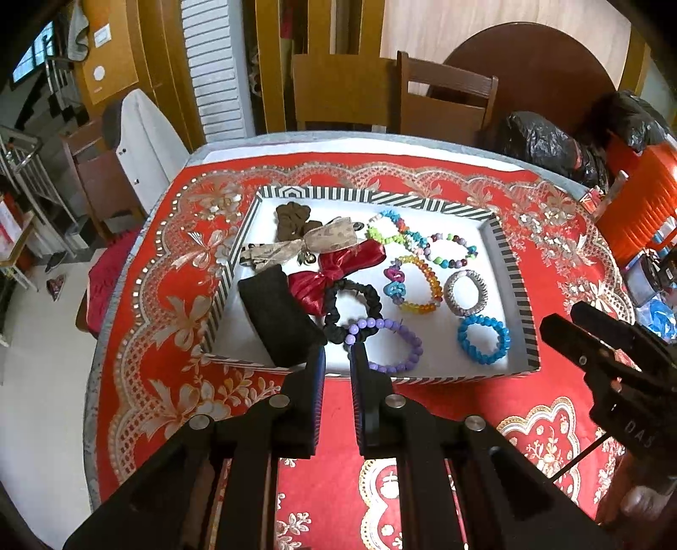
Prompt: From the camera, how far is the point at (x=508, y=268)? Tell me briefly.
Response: Roughly 279 millimetres from the viewpoint.

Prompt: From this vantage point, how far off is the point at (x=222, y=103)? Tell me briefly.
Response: Maybe 758 millimetres.

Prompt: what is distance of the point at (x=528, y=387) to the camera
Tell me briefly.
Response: Somewhere near 221 millimetres.

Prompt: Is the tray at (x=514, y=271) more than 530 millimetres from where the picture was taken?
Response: no

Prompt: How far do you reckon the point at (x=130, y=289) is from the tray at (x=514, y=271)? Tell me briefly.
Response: Estimated: 498 millimetres.

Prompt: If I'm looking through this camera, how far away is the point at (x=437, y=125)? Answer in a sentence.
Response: The point at (x=437, y=125) sits about 747 millimetres away.

